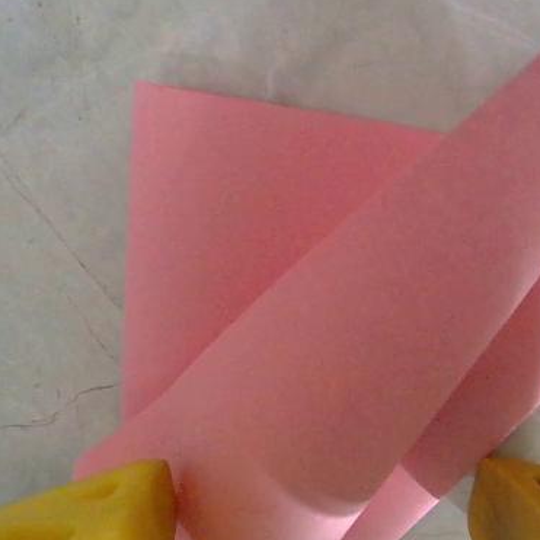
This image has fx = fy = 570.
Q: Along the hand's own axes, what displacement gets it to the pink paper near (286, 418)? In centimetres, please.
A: The displacement from the fingertips to the pink paper near (286, 418) in the end-effector frame is 0.6 centimeters to the left, 1.4 centimeters up and 0.1 centimeters forward.
